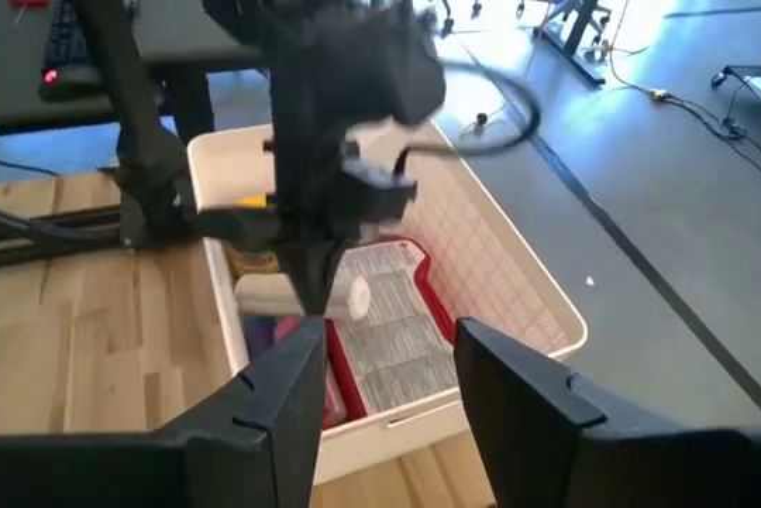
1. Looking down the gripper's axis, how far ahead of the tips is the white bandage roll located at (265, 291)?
38.1 cm
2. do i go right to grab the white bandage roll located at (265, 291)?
No
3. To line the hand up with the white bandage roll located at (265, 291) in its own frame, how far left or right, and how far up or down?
Left 11.3 cm and down 16.7 cm
